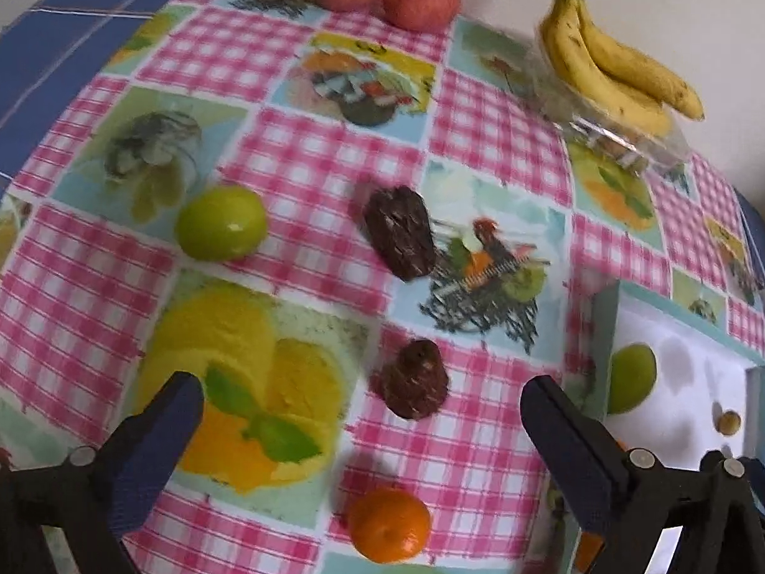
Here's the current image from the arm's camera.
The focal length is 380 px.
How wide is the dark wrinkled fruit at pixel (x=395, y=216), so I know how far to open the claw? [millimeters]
34 mm
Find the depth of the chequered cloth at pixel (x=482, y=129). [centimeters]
27.5 cm
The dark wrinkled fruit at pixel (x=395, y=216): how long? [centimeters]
5.1 cm
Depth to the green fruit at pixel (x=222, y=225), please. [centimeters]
17.9 cm
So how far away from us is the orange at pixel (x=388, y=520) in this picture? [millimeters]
138 mm
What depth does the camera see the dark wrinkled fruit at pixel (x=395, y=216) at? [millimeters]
200 mm
